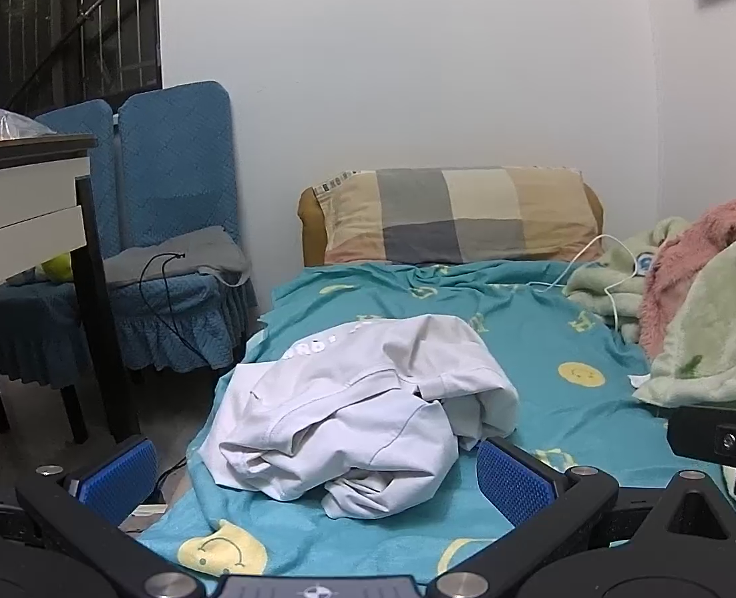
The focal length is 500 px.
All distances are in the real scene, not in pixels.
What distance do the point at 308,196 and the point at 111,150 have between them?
63.8 cm

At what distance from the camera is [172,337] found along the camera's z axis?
111.9 cm

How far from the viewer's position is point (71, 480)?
0.09 m

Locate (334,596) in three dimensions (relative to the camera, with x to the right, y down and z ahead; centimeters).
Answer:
(-0.4, 3.8, 5.6)

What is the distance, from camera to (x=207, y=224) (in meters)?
1.43

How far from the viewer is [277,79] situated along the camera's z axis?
1361mm

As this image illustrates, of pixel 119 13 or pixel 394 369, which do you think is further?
pixel 119 13

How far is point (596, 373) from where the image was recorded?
25.10 inches

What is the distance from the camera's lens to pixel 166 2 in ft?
4.21

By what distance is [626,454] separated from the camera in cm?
45.3

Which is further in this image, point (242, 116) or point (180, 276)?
point (242, 116)

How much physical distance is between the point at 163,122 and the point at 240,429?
1.24 meters

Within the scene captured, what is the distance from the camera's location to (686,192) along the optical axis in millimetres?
1245

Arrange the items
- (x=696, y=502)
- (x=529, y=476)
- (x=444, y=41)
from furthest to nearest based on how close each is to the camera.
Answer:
(x=444, y=41) > (x=529, y=476) > (x=696, y=502)

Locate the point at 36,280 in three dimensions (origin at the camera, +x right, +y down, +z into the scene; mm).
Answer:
(-900, -62, 1143)

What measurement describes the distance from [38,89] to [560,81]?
1800 mm

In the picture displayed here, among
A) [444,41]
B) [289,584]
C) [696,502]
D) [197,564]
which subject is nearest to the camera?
[289,584]

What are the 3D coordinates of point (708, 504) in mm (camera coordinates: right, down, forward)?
(70, 40, 77)

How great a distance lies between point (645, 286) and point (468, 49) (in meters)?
0.93

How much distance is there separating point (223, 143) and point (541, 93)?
3.169ft

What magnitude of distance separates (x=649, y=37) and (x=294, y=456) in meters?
1.65

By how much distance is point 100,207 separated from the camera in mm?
1331

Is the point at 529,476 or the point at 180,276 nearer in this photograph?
the point at 529,476
